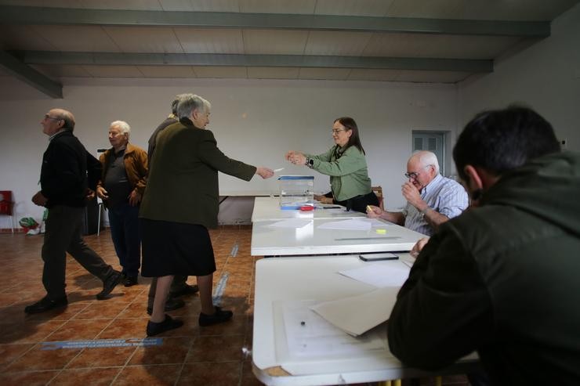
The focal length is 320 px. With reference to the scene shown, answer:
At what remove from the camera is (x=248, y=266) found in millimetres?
3428

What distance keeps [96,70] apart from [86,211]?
2.40m

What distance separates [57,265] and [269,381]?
243 cm

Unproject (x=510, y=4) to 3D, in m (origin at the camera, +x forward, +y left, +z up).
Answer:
(3.66, -2.49, 2.13)

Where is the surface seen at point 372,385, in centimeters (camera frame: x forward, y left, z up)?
(155, -39, -92)

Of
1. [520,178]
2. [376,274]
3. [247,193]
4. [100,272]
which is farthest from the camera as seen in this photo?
[247,193]

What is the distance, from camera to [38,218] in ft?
19.2

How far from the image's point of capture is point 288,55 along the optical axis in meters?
5.11

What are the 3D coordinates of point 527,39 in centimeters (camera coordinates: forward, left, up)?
(446, -327, 211)

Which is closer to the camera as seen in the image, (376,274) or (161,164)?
(376,274)

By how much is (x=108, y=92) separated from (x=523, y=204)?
674 centimetres

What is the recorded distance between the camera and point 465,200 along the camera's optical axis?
5.68 feet

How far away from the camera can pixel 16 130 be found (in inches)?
225

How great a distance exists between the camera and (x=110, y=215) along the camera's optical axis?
2.94m

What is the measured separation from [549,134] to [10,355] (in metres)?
2.56

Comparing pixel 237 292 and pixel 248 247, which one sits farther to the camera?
pixel 248 247

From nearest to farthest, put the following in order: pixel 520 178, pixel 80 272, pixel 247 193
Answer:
1. pixel 520 178
2. pixel 80 272
3. pixel 247 193

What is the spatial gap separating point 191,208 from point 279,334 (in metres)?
1.25

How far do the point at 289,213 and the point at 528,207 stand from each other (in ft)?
6.37

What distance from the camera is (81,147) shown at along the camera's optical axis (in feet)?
8.11

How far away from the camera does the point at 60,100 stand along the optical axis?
19.1 feet

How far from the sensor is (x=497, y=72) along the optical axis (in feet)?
17.3
